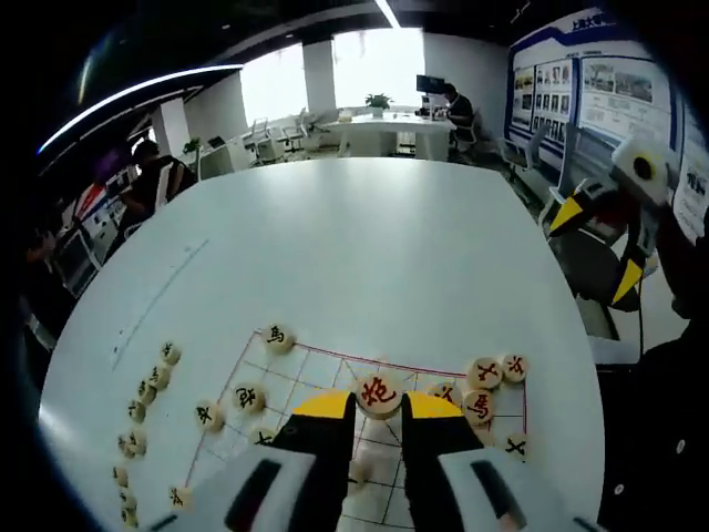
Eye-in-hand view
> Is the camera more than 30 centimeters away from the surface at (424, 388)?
No
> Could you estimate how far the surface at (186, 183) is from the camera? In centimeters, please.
148.8
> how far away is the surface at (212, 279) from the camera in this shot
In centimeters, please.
26.5
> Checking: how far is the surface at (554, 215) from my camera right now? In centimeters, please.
77.5
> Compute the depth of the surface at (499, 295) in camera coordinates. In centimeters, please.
22.2
